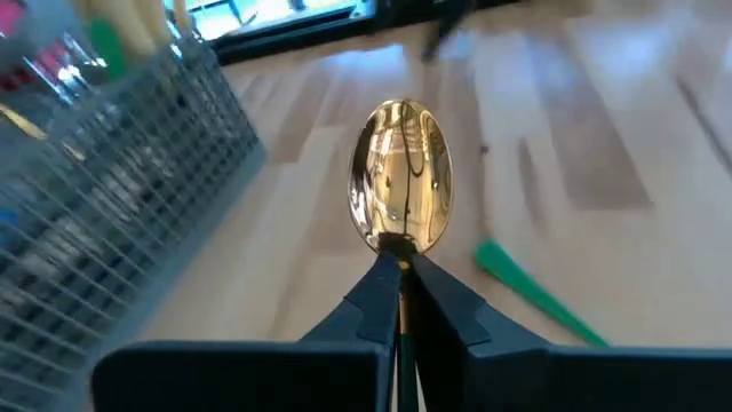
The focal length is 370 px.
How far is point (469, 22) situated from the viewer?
1.505 feet

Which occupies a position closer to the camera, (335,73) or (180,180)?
(180,180)

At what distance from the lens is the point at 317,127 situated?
38.2 centimetres

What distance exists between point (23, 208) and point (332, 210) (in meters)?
0.181

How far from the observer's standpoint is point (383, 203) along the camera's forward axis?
11.2cm

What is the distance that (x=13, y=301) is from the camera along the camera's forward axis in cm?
19.7

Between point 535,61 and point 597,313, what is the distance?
26.5cm

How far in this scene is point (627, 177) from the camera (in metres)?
0.232

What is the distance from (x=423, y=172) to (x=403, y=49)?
15.33 inches

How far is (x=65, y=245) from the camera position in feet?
0.710

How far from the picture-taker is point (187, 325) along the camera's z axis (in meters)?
0.248

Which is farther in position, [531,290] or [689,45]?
[689,45]

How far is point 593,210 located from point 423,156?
0.529ft

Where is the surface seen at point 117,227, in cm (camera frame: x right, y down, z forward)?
(-16.7, 1.2, 24.3)

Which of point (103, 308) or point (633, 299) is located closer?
point (633, 299)

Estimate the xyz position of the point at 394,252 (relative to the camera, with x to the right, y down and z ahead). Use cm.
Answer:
(0.7, 1.2, 10.6)

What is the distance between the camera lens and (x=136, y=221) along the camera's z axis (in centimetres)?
25.5

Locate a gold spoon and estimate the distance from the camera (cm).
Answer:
(399,188), 11.3 cm
